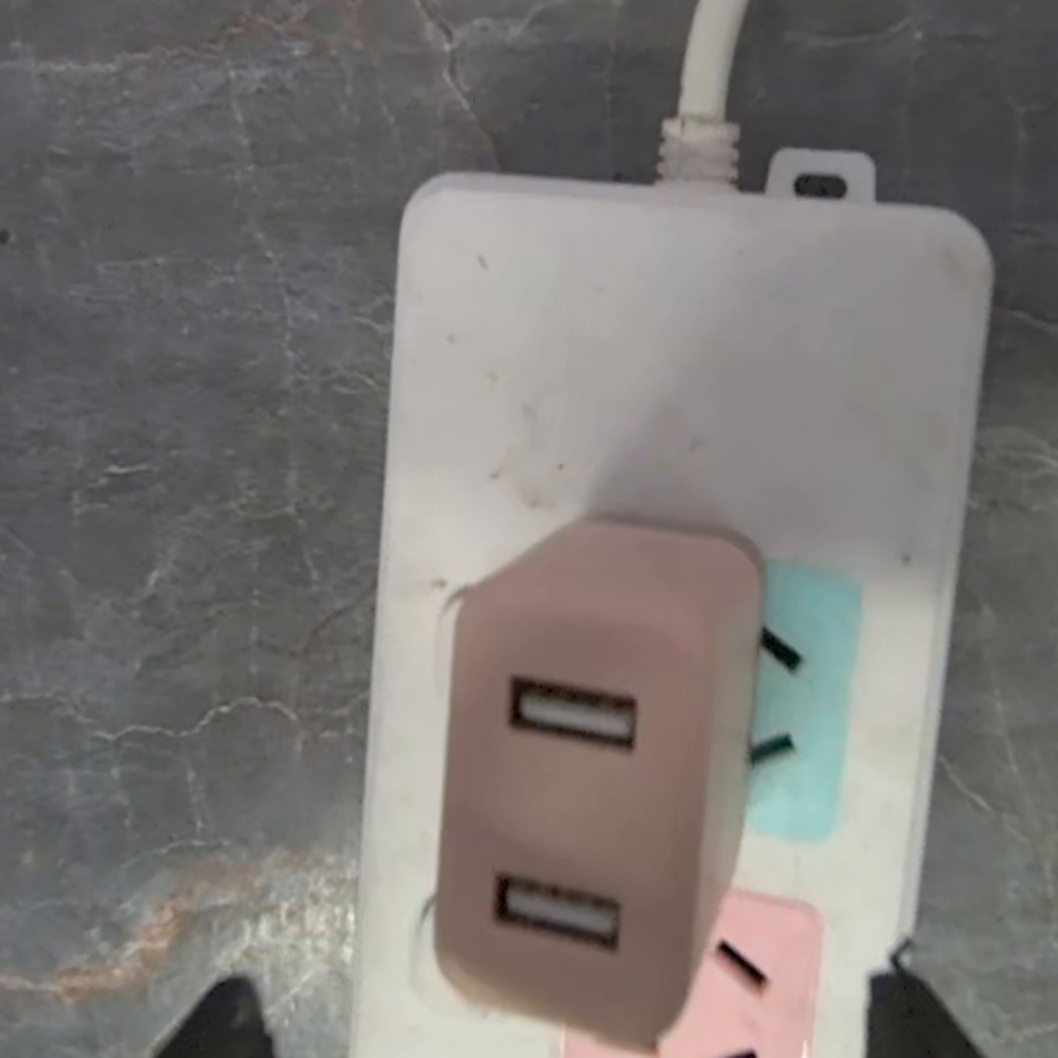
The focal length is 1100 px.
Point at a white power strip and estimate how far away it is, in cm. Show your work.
Position in the image: (662, 351)
Edges: (366, 778), (925, 814)
Apparent size = √((925 − 366)² + (814 − 778)²) = 560 px
Real size ≈ 7.7 cm
Depth = focal length × real size ÷ apparent size = 1100 × 7.7 ÷ 560 = 15.1 cm
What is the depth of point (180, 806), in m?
0.201
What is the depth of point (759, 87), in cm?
17.1
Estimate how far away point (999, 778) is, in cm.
17.1
